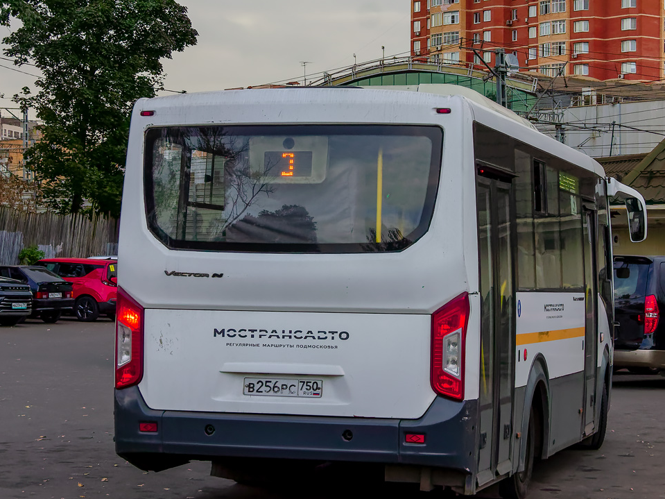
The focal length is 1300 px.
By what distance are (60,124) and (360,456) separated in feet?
144

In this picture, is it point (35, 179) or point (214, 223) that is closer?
point (214, 223)

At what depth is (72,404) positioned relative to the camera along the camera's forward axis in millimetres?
15861

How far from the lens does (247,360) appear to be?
7.96 m

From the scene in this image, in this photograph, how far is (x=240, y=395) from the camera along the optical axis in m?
7.97

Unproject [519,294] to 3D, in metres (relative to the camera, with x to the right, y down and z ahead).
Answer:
(1.30, 0.31, 8.96)

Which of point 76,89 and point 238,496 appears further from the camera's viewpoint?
point 76,89

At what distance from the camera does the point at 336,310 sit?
25.6 ft

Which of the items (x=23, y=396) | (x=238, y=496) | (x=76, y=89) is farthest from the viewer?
(x=76, y=89)

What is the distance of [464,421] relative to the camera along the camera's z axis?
7.64 metres

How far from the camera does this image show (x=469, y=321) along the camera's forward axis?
7667 mm

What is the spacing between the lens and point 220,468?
9112 mm

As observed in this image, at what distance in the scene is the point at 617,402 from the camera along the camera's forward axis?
1671cm

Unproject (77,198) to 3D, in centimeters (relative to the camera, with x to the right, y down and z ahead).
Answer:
(-987, -199, 5051)

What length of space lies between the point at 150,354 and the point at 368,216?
1620 millimetres

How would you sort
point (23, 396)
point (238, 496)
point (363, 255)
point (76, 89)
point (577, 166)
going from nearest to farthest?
point (363, 255) → point (238, 496) → point (577, 166) → point (23, 396) → point (76, 89)

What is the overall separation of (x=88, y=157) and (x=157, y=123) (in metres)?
42.4

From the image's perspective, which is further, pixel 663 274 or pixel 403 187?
pixel 663 274

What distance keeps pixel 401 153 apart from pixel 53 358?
16819 mm

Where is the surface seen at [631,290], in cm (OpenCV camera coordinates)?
(421, 58, 1816)

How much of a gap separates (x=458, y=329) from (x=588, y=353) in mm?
4076

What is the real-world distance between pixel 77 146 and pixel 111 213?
9.71 feet

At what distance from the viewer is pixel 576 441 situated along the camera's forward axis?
35.7 ft
